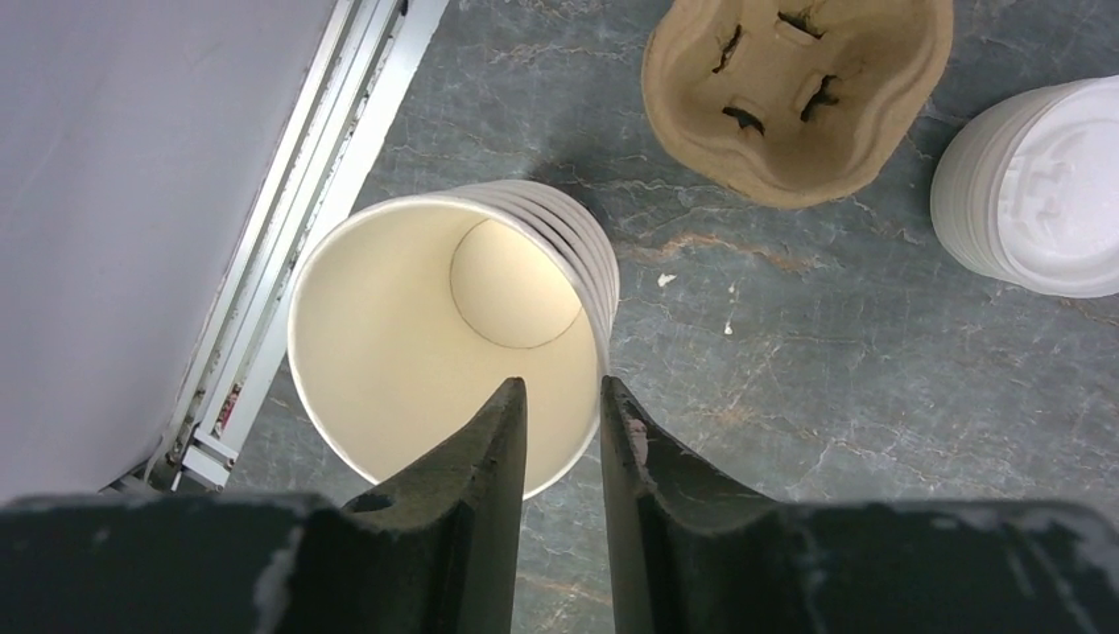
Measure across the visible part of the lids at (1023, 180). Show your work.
True size ≈ 8.5 cm
Opposite edges: (1023, 93), (1023, 287)
Size in the image = 287 - 93 = 194 px
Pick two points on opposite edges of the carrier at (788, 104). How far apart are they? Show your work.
True size ≈ 10.9 cm
Opposite edges: (644, 104), (924, 104)
Size in the image = 924 - 644 = 280 px
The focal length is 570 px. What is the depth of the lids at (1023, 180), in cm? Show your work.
Distance from the camera = focal length · true size / size in the image = 570 · 8.5 / 194 = 25.0 cm
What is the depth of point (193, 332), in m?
0.434
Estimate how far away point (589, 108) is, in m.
0.314
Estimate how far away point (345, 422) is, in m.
0.167
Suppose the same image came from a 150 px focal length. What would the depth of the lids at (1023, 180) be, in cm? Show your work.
Distance from the camera = focal length · true size / size in the image = 150 · 8.5 / 194 = 6.6 cm
